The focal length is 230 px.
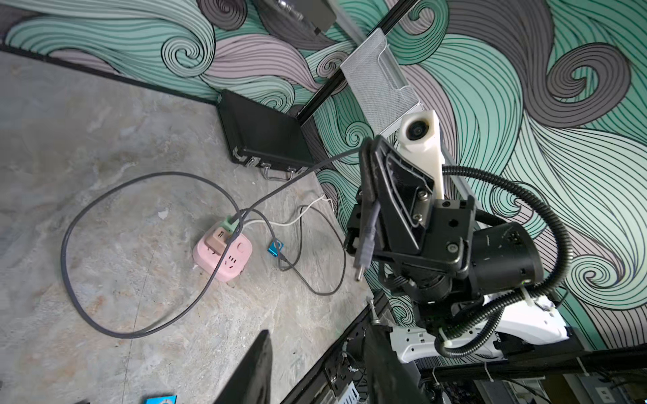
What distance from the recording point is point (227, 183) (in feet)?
1.886

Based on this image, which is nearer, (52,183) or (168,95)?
(52,183)

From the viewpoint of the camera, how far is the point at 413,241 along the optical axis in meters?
0.158

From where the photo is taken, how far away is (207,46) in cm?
56.9

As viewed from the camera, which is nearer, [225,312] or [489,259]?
[489,259]

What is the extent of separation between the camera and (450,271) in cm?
15.7

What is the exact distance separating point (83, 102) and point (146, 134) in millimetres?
103

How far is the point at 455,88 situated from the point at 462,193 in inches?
11.45

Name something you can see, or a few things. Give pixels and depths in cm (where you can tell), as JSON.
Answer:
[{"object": "pink power strip", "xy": [233, 266], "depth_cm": 45.8}, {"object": "grey cable", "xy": [140, 182]}]

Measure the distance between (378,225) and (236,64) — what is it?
0.683 metres

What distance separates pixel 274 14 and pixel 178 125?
35.4cm

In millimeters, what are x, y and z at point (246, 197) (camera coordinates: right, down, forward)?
(-192, -21, 599)

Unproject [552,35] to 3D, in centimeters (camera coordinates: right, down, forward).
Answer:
(55.8, -38.3, 54.0)

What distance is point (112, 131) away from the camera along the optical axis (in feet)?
1.452

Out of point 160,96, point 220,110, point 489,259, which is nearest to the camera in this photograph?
point 489,259

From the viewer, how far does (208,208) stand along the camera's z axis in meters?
0.509

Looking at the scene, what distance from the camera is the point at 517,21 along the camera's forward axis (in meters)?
0.573

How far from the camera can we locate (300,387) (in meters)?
0.470
